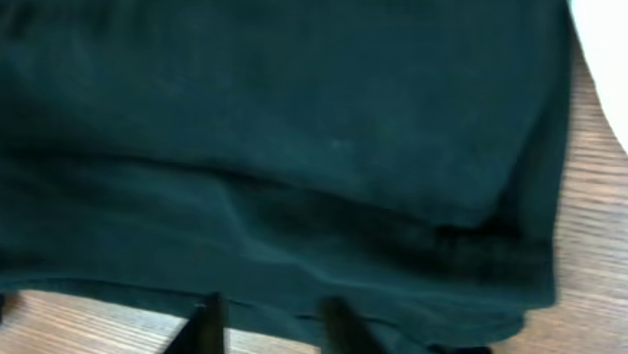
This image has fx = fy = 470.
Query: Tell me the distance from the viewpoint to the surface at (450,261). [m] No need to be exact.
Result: 0.19
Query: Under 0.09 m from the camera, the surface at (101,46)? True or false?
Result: False
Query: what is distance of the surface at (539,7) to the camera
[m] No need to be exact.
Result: 0.15
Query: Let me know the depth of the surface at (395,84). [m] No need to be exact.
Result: 0.17
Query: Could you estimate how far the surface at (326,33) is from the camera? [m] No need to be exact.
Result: 0.17
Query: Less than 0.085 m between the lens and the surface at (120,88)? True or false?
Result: False
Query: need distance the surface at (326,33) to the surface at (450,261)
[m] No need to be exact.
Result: 0.10
